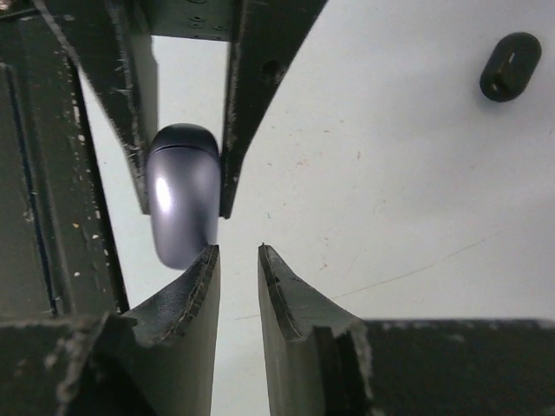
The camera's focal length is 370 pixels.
How long is the small black capsule physically in centimeters? Number only.
6.5
Can you estimate how wide the small black capsule actually is in centimeters? Number only.
3.9
